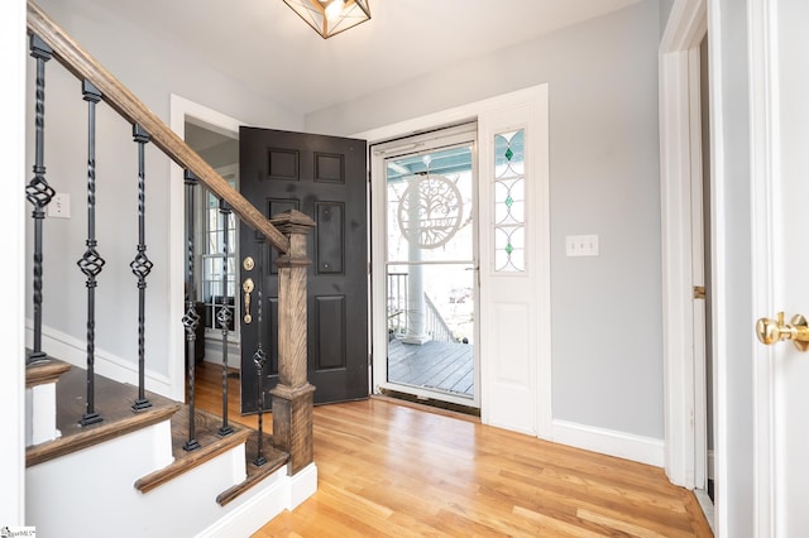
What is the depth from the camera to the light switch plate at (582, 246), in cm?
200.2
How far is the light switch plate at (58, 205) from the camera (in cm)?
181.4
